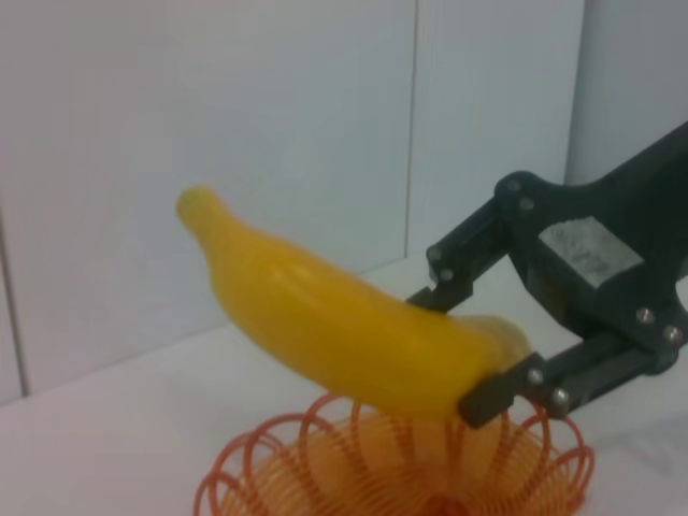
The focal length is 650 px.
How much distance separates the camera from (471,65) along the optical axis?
65.5 centimetres

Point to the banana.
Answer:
(334,324)

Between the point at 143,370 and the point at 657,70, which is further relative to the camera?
the point at 657,70

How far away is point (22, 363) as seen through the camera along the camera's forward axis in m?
0.400

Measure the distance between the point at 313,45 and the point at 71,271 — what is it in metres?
0.241

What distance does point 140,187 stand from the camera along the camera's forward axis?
423mm

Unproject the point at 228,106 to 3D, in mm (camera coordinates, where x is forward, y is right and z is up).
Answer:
(455, -75, 107)

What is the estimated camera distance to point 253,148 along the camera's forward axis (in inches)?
18.96

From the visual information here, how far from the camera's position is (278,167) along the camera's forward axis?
1.658 ft

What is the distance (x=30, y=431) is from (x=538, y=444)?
278 mm

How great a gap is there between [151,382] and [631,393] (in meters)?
0.309

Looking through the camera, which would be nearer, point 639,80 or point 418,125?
point 418,125

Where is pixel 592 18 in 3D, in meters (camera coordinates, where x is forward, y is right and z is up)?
(0.780, 0.302, 0.286)

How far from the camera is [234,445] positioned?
10.58 inches

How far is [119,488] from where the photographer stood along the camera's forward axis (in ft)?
1.081

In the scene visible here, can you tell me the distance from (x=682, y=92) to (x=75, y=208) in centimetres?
66.3

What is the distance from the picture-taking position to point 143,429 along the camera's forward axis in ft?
1.243

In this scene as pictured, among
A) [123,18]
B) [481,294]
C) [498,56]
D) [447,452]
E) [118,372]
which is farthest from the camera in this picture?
[498,56]
